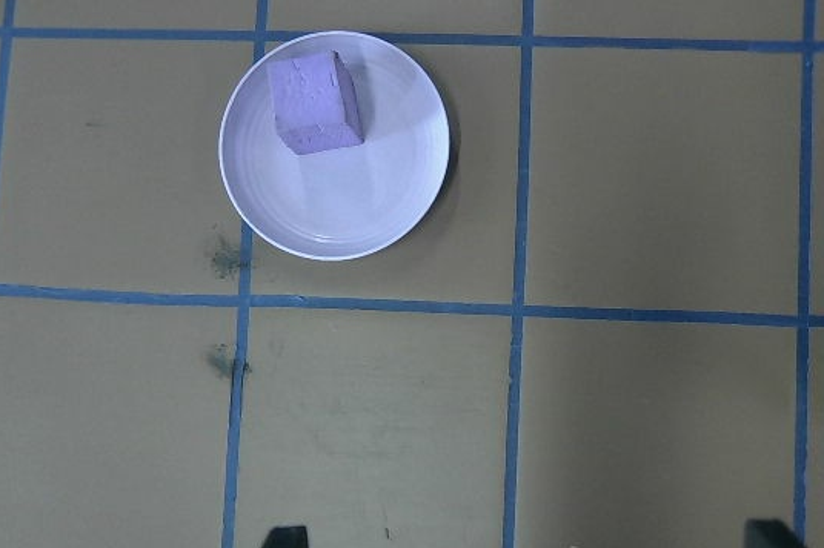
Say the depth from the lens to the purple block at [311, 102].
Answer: About 57.0cm from the camera.
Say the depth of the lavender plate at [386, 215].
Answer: About 61.6cm from the camera.
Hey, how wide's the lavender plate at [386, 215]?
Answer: Best guess: 19.8cm.
